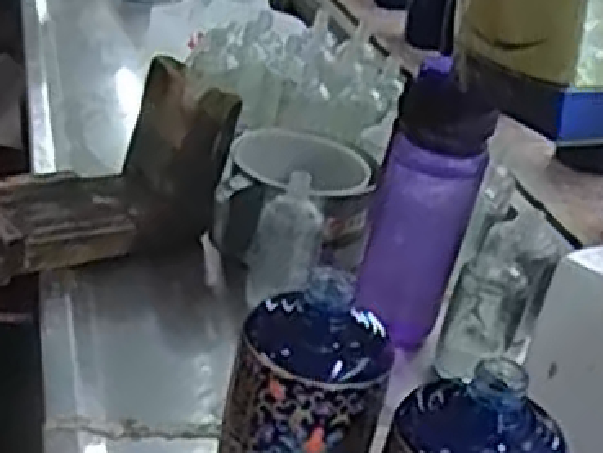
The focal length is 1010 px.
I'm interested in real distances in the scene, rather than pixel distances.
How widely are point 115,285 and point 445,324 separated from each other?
276 millimetres

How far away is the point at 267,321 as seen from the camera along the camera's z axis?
1.789ft

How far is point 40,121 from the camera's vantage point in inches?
44.00

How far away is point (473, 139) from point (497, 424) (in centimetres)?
33.3

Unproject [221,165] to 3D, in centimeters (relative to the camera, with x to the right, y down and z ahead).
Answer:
(-7.3, -5.5, 91.6)

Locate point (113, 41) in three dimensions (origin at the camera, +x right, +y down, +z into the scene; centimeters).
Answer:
(-29.4, -28.9, 157.0)

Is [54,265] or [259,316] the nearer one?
[259,316]

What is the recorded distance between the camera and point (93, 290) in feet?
2.737

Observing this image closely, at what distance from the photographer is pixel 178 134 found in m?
0.937

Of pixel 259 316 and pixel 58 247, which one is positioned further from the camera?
pixel 58 247

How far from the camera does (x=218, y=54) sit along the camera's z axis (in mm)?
1120

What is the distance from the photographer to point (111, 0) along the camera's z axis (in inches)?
63.25

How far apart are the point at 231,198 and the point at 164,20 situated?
57.2 cm

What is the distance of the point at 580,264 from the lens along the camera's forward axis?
2.142 ft

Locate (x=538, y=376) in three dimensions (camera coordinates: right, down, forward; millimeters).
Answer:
(149, 97, 670)

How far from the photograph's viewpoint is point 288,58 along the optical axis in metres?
1.138

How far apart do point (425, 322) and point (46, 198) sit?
354 millimetres

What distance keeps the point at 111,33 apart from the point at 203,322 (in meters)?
0.818

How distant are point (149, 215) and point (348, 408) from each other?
0.468m

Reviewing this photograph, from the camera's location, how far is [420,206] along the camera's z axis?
79.9cm
